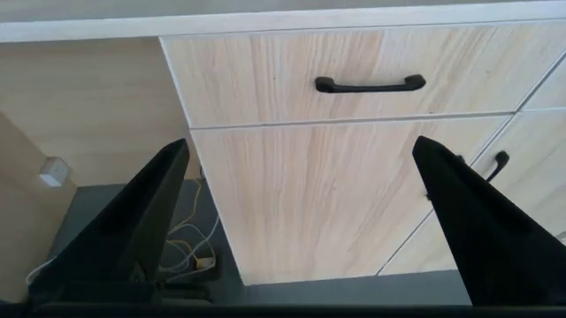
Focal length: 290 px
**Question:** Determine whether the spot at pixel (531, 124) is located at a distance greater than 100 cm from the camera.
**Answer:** no

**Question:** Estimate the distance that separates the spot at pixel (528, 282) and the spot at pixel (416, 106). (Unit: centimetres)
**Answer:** 34.3 cm

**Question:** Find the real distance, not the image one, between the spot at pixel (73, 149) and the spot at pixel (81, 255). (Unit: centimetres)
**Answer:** 130.7 cm

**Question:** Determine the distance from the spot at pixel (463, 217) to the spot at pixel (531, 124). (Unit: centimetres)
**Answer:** 49.2 cm

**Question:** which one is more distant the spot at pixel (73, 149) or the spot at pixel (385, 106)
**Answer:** the spot at pixel (73, 149)

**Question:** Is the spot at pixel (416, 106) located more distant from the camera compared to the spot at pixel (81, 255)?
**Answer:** yes

